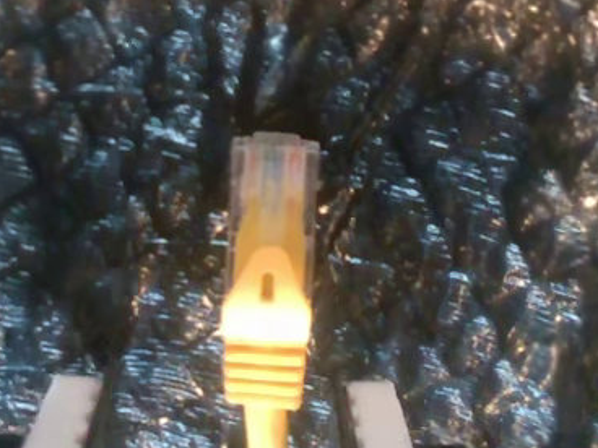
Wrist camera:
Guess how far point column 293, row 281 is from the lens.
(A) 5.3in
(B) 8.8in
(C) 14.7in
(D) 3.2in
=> (A) 5.3in
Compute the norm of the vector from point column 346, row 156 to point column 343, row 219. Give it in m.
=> 0.009m
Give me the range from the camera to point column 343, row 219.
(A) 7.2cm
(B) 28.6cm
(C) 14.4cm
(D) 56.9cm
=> (C) 14.4cm
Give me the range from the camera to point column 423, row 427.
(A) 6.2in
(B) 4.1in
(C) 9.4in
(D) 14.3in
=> (A) 6.2in
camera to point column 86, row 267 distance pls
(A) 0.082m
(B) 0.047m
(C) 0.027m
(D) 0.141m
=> (D) 0.141m
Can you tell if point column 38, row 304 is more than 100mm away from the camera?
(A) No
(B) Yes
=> (B) Yes
